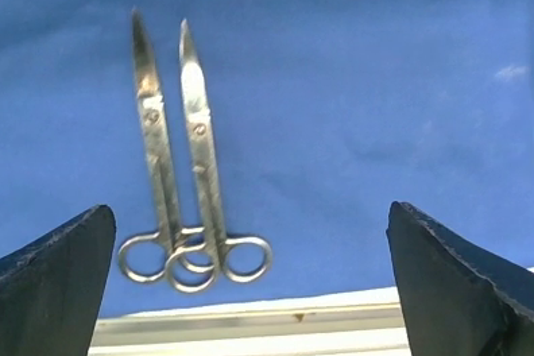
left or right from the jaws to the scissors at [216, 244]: Left.
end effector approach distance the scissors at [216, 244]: 4.6 centimeters.
